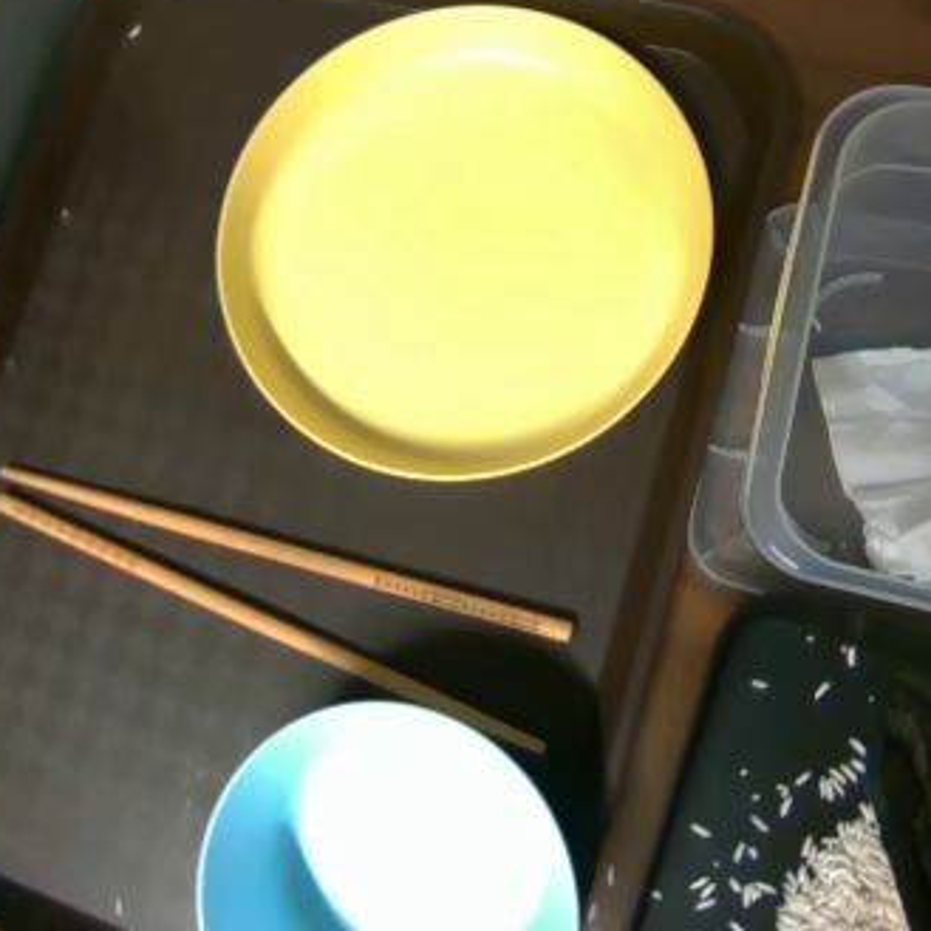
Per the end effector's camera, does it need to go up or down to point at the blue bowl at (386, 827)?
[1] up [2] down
2
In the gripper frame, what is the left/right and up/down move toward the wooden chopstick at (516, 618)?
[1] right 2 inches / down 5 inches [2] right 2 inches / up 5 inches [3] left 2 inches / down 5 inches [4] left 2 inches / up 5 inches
1
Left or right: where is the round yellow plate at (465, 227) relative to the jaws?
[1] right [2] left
1
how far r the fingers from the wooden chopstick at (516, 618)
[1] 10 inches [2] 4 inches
1
